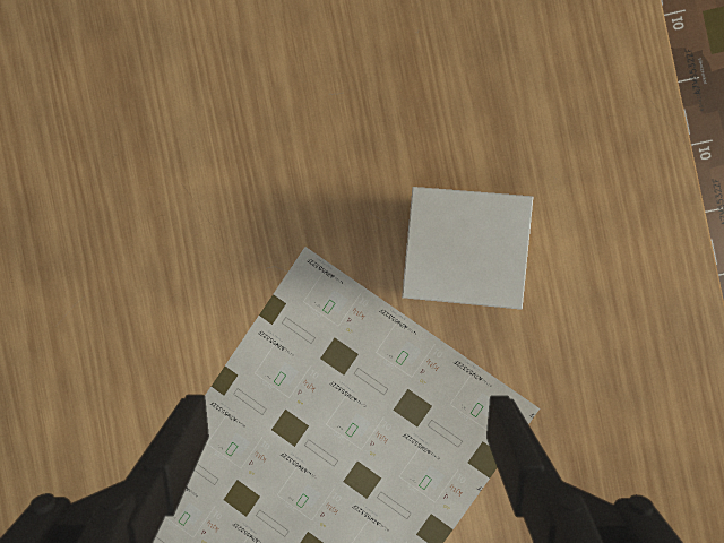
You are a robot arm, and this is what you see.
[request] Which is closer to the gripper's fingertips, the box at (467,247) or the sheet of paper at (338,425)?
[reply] the box
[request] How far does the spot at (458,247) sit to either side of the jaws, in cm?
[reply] It comes to 6.4 centimeters to the right.
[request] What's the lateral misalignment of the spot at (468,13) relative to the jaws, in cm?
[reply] Approximately 8.3 centimeters to the right.
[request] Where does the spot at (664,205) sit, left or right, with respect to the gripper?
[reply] I'd say right.
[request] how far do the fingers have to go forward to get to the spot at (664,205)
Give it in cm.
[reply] Looks like 23.9 centimeters.
